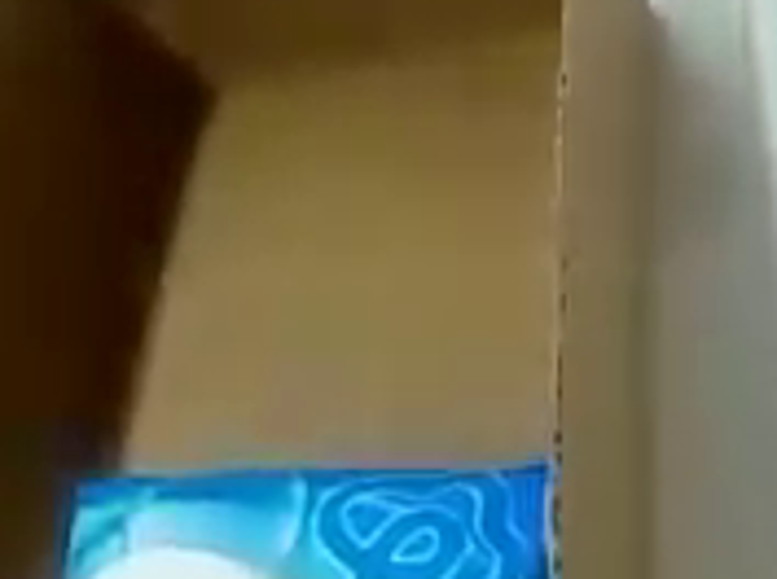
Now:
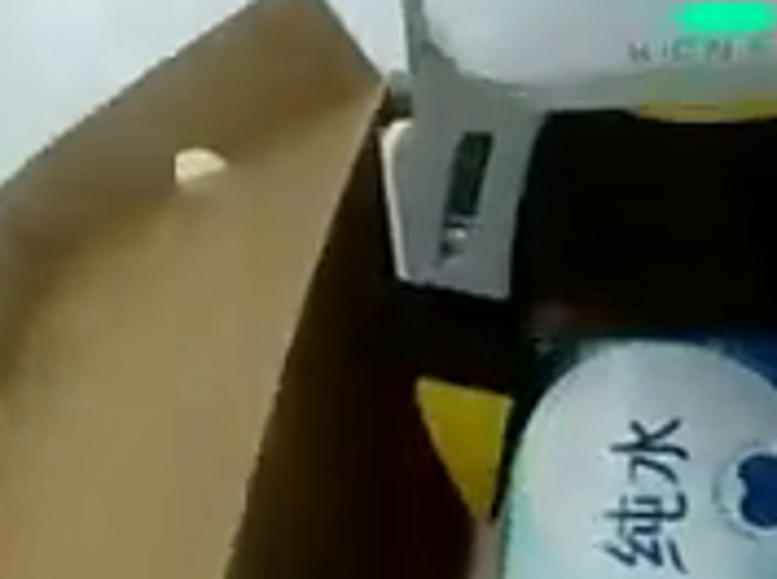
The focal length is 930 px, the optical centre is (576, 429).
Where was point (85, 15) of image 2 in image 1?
out of view
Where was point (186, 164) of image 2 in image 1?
out of view
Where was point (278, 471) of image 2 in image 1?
out of view
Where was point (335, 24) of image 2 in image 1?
out of view
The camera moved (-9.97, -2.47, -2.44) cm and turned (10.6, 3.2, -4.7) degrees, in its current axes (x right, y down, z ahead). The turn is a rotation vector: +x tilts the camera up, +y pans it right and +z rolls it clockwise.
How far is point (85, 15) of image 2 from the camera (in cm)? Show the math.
In image 1: out of view, so can't triangulate
Depth ~ 49.9 cm
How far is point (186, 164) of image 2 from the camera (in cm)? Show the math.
In image 1: out of view, so can't triangulate
Depth ~ 25.4 cm
